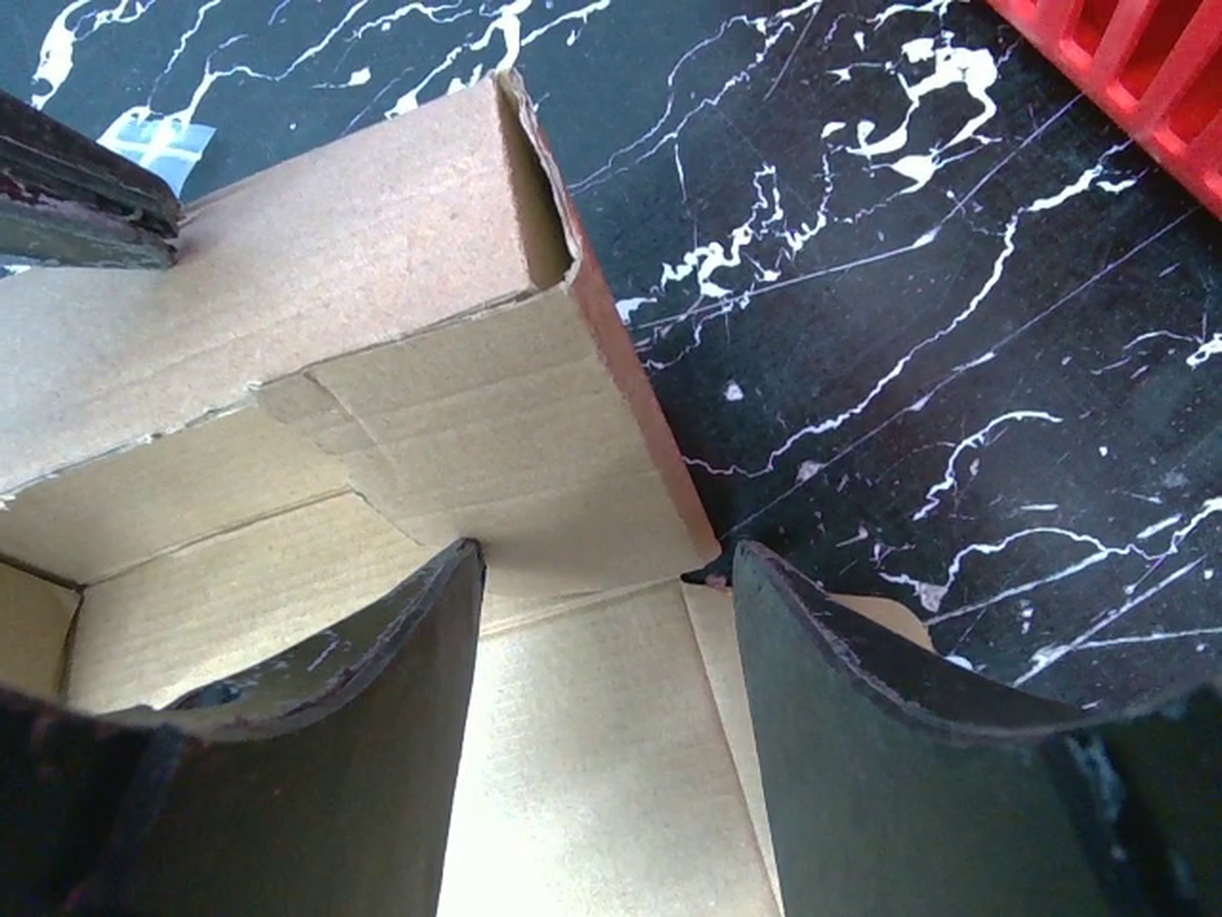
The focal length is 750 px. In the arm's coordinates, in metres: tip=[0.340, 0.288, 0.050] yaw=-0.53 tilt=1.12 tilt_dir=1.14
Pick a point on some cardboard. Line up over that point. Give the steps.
Cardboard: pixel (379, 367)
Where the gripper would land: (622, 570)
Gap right in the picture ≈ -0.019 m
Gap up in the picture ≈ 0.021 m
Picture right, in the arm's axes = (cos(yaw), sin(yaw)) = (cos(-0.53), sin(-0.53)) = (0.863, -0.506)
Picture up, in the arm's axes = (-sin(yaw), cos(yaw)) = (0.506, 0.863)
Move = gap right · picture right + gap up · picture up = -0.019 · (0.863, -0.506) + 0.021 · (0.506, 0.863) = (-0.006, 0.028) m
New position = tip + move = (0.340, 0.288) + (-0.006, 0.028) = (0.334, 0.316) m
Distance to move = √((-0.006)² + 0.028²) = 0.029 m
Lined up before moving (within 0.02 m)? 0.029 ≥ 0.02, so no
